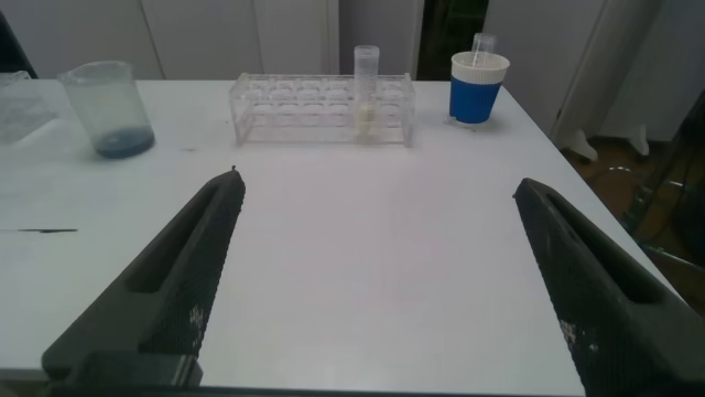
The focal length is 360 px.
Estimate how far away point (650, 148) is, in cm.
174.3
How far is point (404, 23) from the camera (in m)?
1.127
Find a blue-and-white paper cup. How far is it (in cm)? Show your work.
Location: (476, 82)
Opposite edges: (478, 123), (480, 64)
Size in the image = sqrt((480 - 478)^2 + (123 - 64)^2) = 59 px
Real size ≈ 8.4 cm
Depth = focal length * real size / size in the image = 360 * 8.4 / 59 = 51.3 cm
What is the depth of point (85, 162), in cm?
45.6
